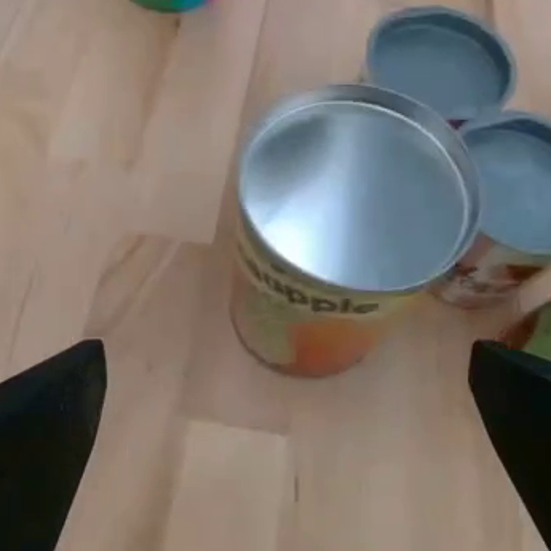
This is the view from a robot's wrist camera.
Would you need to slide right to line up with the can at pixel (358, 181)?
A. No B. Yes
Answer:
B. Yes
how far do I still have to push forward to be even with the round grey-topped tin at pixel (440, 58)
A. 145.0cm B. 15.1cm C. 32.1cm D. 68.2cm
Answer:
B. 15.1cm
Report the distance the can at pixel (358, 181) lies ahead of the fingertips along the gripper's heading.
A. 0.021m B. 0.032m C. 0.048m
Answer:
C. 0.048m
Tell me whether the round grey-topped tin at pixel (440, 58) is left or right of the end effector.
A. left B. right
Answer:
B. right
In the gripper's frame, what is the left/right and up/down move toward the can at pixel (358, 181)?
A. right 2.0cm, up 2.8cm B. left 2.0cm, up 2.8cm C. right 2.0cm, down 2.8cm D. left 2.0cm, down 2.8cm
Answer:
A. right 2.0cm, up 2.8cm
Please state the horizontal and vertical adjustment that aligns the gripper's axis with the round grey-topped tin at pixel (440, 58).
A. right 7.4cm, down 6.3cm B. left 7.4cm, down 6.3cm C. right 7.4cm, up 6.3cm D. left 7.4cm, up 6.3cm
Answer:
C. right 7.4cm, up 6.3cm
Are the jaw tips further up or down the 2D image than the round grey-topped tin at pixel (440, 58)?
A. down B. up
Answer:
A. down
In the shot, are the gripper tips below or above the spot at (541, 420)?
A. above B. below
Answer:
A. above
